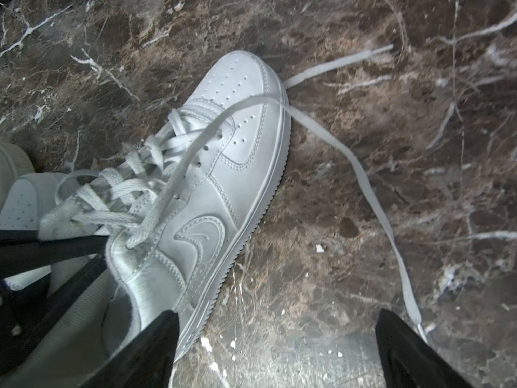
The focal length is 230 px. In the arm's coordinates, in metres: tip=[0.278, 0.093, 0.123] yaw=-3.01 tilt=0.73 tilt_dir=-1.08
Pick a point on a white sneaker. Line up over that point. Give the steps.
White sneaker: at (200, 197)
Where the gripper would land: (315, 278)
Offset right in the image ≈ -0.076 m
Offset up in the image ≈ 0.059 m
Image right, in the arm's axes = (cos(yaw), sin(yaw)) = (cos(-3.01), sin(-3.01)) = (-0.991, -0.131)
Image up, in the arm's axes = (-sin(yaw), cos(yaw)) = (0.131, -0.991)
Move = offset right · image right + offset up · image up = -0.076 · (-0.991, -0.131) + 0.059 · (0.131, -0.991) = (0.083, -0.049) m
Goal = tip + move = (0.278, 0.093) + (0.083, -0.049) = (0.361, 0.044) m
Length of the move = √(0.083² + (-0.049)²) = 0.096 m
Already lined up (within 0.02 m)? 0.096 ≥ 0.02, so no
